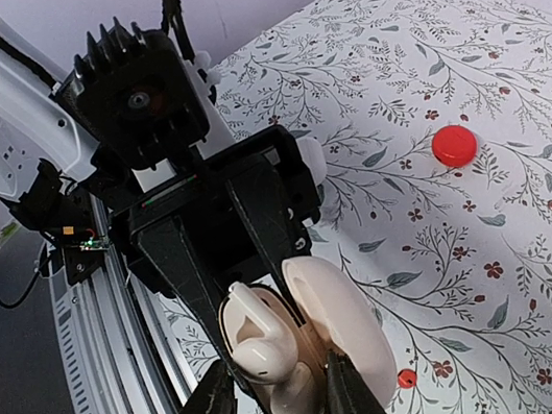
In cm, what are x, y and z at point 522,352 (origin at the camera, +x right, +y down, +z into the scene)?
(19.7, 11.9, 22.2)

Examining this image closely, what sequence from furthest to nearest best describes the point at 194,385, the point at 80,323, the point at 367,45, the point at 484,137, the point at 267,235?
the point at 367,45 → the point at 80,323 → the point at 484,137 → the point at 194,385 → the point at 267,235

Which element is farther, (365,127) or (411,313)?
(365,127)

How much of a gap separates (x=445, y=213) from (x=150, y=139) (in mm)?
285

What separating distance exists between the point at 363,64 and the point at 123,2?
1.408ft

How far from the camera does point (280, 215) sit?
0.447ft

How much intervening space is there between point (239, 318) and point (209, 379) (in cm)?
2.5

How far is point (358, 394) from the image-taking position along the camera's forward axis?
7.2 centimetres

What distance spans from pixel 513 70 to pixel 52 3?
2.335ft

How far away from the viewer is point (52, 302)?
443 mm

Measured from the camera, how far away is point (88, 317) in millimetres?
402

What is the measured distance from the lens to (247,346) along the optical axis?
0.305ft

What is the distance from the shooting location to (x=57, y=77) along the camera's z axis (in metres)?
0.223

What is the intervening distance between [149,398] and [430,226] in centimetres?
33.2

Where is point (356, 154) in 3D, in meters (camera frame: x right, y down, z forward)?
(0.090, -0.058, 0.390)

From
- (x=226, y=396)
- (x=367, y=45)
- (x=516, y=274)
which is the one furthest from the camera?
(x=367, y=45)

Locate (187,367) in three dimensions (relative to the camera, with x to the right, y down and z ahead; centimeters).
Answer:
(-8.8, 16.2, 32.5)

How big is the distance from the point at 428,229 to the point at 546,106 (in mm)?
222

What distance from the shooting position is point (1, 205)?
0.591m

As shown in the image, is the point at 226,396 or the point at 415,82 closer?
the point at 226,396

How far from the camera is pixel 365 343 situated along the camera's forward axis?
0.087 m

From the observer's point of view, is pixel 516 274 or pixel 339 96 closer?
pixel 516 274

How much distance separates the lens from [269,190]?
5.61 inches
